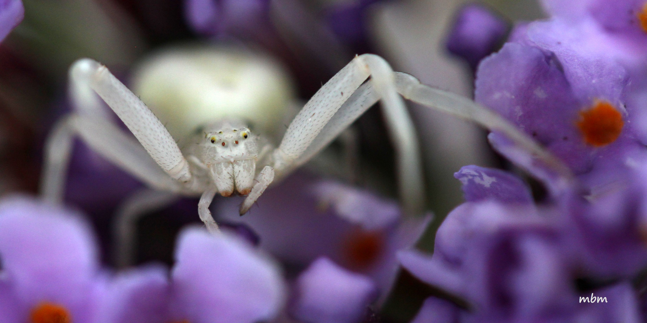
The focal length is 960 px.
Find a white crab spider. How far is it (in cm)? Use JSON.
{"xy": [251, 155], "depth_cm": 3.5}
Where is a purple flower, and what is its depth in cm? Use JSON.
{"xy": [329, 230], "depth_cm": 3.5}
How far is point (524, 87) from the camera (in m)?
0.03
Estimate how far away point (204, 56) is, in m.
0.04
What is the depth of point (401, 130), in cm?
3.3
